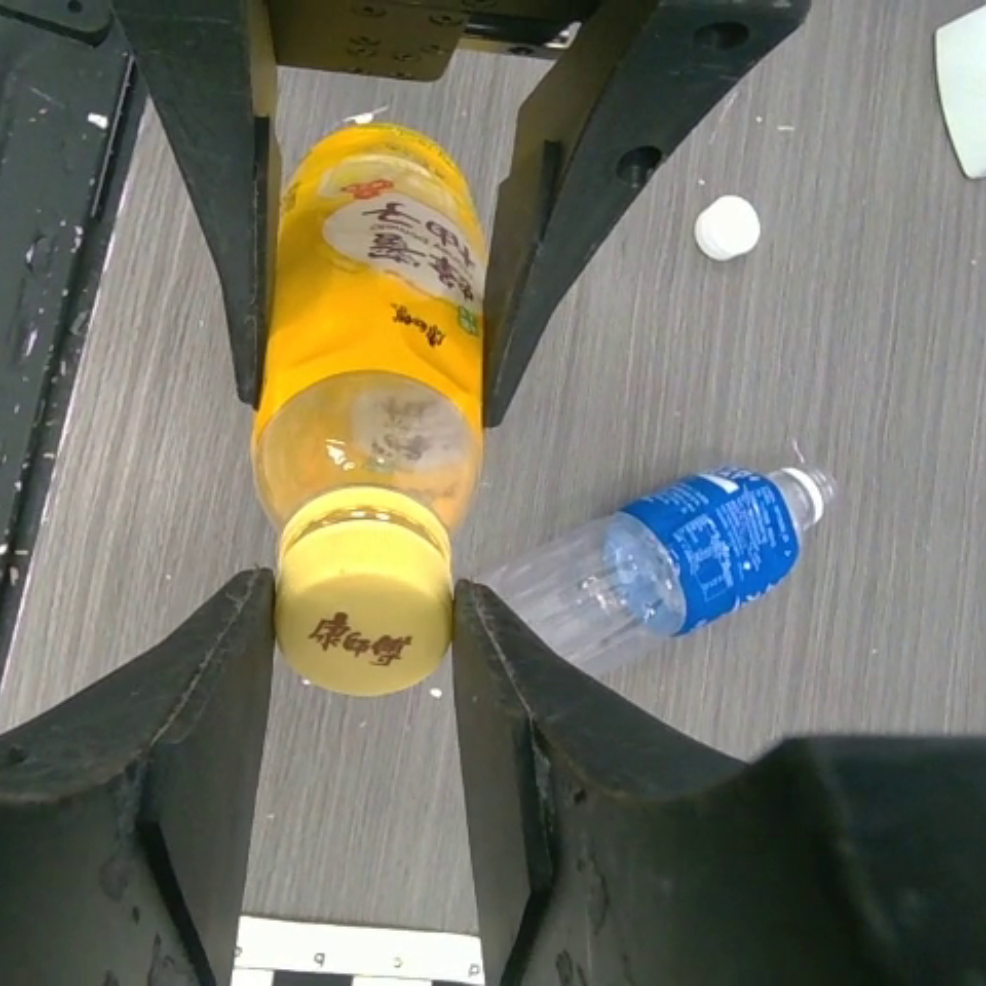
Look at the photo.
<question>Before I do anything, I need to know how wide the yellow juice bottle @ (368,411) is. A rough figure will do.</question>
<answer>5 centimeters</answer>
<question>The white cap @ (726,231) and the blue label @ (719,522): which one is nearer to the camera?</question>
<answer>the blue label</answer>
